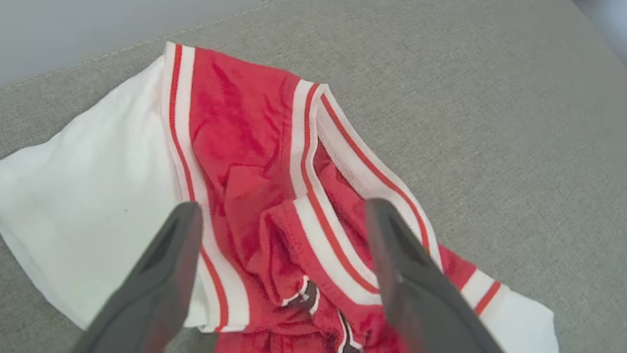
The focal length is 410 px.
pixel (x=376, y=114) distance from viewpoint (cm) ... 31
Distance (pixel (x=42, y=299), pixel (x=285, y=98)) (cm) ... 16
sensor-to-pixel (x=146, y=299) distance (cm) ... 7
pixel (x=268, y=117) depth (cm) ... 24
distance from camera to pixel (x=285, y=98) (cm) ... 24
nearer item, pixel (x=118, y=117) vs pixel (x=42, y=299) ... pixel (x=42, y=299)
